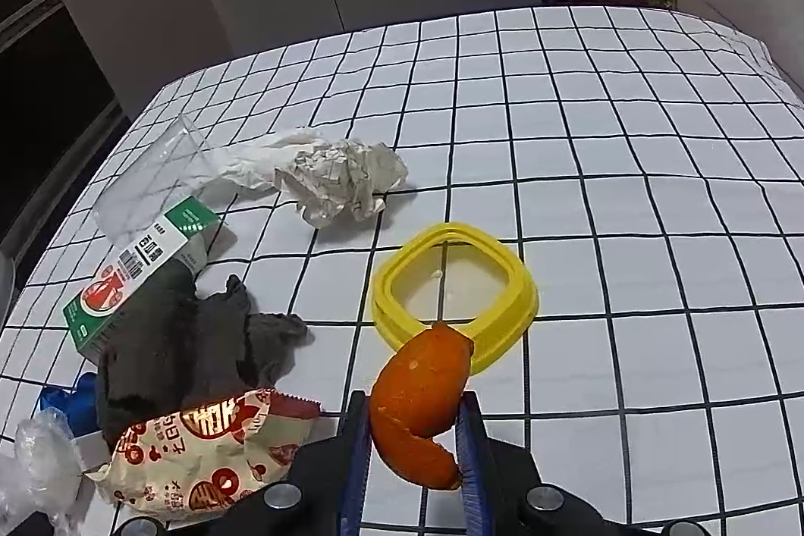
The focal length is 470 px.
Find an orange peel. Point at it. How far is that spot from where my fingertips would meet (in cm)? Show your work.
Where the fingertips would meet: pixel (415, 431), depth ≈ 12.9 cm
Orange peel: pixel (421, 407), depth ≈ 10.3 cm
Forward = object depth - fingertip depth = 10.3 - 12.9 = -2.6 cm
Right of the fingertips ≈ 0.1 cm
Down from the fingertips ≈ -1.3 cm
Total distance = √(forward² + right² + down²) = √((-2.6)² + 0.1² + (-1.3)²) = 2.9 cm
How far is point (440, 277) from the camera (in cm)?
23.2
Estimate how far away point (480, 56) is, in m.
0.37
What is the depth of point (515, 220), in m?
0.24
